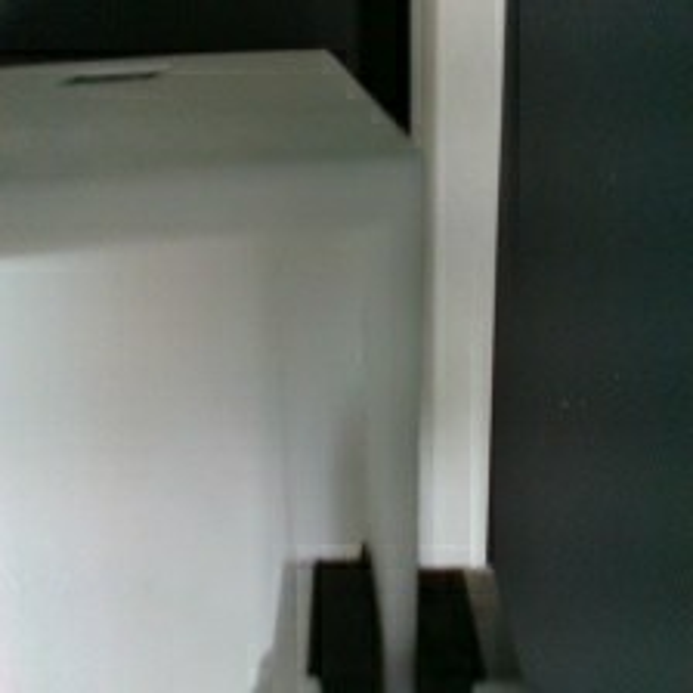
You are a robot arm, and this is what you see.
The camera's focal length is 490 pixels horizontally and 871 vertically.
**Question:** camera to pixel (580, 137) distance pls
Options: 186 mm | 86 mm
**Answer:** 186 mm

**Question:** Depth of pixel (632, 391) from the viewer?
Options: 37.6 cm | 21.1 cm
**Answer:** 21.1 cm

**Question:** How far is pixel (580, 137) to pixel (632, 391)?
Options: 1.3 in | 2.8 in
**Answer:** 2.8 in

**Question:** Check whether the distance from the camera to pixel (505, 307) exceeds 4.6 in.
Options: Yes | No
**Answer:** Yes

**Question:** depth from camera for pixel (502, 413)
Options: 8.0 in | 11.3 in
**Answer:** 8.0 in

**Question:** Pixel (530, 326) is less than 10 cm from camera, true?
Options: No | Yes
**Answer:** No

